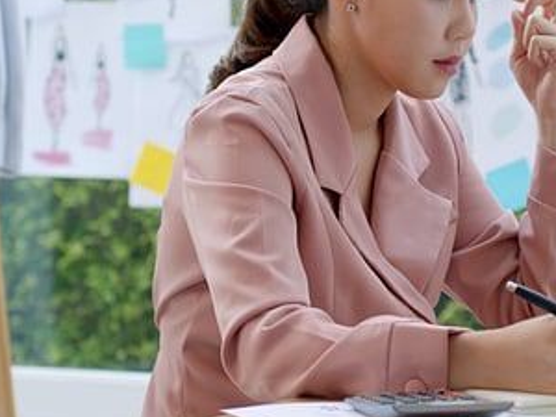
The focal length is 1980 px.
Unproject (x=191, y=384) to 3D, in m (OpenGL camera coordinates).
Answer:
(-0.09, -0.19, -2.20)

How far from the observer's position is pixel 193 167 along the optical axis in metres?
2.20

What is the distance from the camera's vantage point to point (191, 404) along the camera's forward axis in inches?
87.0

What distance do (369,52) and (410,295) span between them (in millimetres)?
301

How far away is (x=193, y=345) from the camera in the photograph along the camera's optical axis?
2.20 m

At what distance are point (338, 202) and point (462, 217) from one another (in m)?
0.39

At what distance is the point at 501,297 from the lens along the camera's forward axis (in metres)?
2.63

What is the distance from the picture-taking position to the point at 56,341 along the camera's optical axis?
3.88m

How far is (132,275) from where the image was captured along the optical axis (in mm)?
3847

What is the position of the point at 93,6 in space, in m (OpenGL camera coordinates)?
(-0.35, 0.39, -3.83)

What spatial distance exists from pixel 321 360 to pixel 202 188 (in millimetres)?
353

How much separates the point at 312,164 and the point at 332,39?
22 cm

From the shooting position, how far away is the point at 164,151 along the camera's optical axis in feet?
12.4

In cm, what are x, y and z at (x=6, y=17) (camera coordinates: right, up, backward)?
(-45, 32, -333)

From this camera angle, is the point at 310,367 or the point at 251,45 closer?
the point at 310,367

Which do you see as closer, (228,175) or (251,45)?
(228,175)

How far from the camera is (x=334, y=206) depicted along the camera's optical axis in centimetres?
232

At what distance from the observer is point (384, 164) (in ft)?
8.02

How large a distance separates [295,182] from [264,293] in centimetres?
24

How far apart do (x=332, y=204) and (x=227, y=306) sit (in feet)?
1.06
